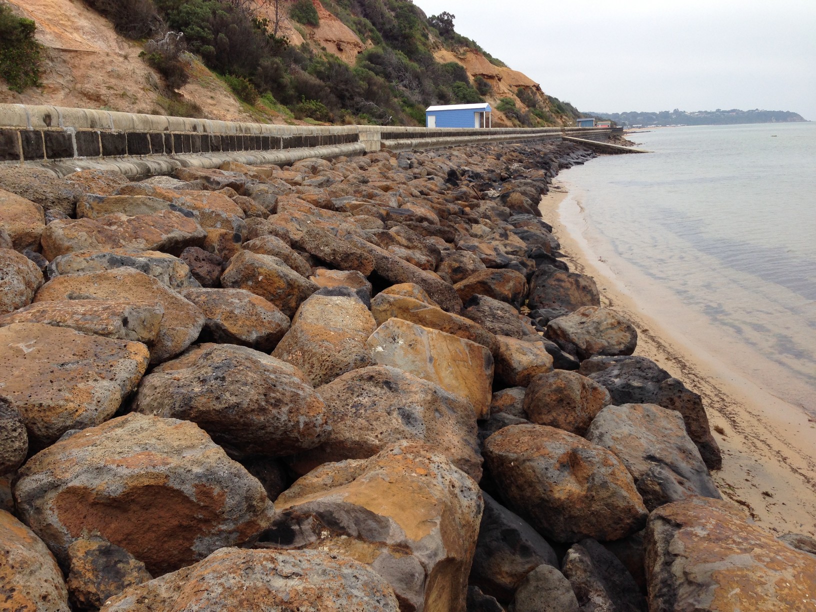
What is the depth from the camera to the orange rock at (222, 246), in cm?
385.5
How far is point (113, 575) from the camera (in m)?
1.38
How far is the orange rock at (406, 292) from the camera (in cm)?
365.6
